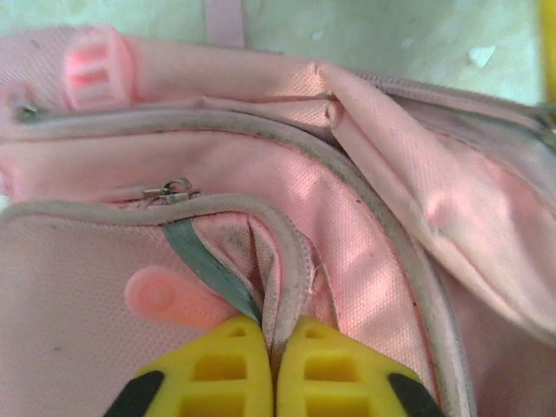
Quick sanity check: the spot at pixel (243, 370) more than 5 cm out from the camera? (Y/N)
Y
Kindly provide the distance between the spot at pixel (24, 273) and the spot at pixel (99, 360). In cm, please.
4
From where this photo was taken, how far away is the spot at pixel (99, 360) in cm?
11
I'd like the distance from the camera to the spot at pixel (208, 244). In cm, please.
9
For this image, is the camera closer to the spot at pixel (24, 273) or not, when compared with the spot at pixel (207, 380)? (Y/N)
N
Is the spot at pixel (441, 78) at less than 12 cm from the camera? (Y/N)
N
